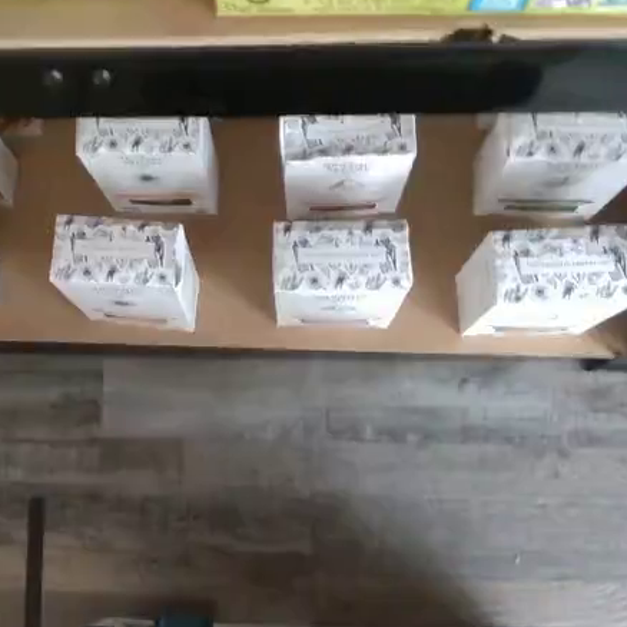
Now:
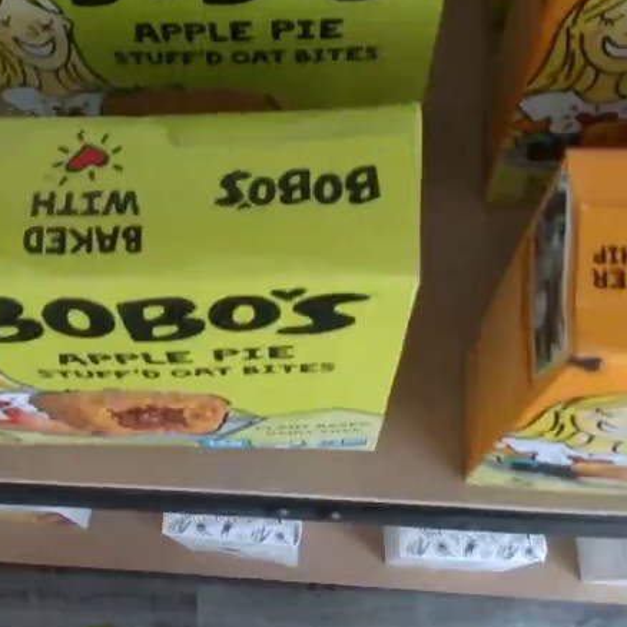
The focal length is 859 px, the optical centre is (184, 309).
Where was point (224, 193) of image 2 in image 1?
out of view
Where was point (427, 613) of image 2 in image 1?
[319, 376]
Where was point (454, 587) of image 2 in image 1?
[341, 345]
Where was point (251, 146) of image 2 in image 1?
out of view
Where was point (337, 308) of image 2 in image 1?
out of view
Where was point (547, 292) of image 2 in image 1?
out of view
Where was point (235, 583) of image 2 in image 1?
[140, 356]
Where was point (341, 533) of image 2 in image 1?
[236, 299]
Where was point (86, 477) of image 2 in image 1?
out of view
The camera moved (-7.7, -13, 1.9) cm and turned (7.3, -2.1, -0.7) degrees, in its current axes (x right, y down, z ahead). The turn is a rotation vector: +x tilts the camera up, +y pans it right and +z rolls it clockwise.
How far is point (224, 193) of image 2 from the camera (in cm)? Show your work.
Same point in image 1: out of view, so can't triangulate
Depth ≈ 20.3 cm
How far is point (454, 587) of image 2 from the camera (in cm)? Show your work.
Same point in image 1: (341, 345)
Lens distortion: small
Corrected for the turn = (341, 345) rotated by (-7.3, 2.1, 0.7) degrees = (375, 459)
Disparity in y = 459 - 587 = -128 px
Pixels from centre = 459 - 309 = 150 px
Depth = (focal length * move down - pixels from centre * move ahead) / disparity = (859 * (-13) - 150 * 1.9) / (-128) = (-11167 - 285) / (-128) = -11452 / (-128) = 89.5 cm
